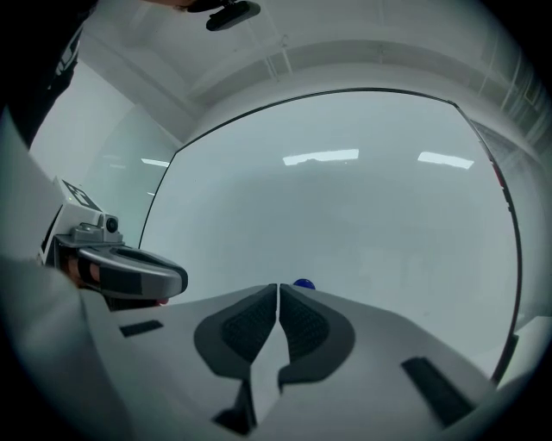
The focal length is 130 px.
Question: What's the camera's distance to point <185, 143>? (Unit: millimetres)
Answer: 1584 millimetres

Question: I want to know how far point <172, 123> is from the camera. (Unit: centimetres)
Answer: 141.7 centimetres

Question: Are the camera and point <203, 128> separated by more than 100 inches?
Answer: no

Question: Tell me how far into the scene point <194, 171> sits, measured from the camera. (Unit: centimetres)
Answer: 38.0 centimetres

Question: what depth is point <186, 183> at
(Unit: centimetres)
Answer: 37.8 centimetres

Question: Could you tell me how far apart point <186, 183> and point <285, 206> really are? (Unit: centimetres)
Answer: 37.4 centimetres

